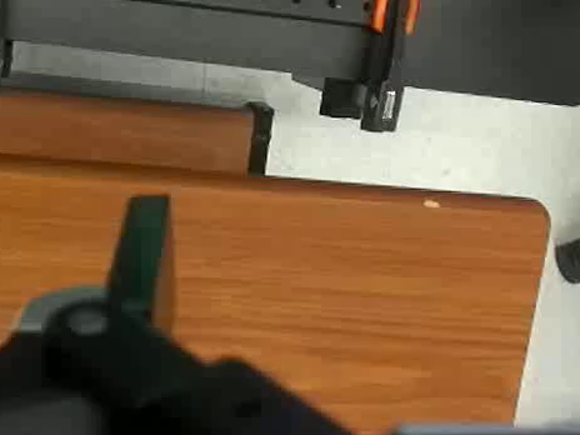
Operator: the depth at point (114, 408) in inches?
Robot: 4.0
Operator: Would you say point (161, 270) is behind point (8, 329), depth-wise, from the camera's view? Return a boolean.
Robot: false
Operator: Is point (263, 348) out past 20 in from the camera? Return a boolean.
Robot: true
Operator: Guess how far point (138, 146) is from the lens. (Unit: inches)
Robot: 46.0
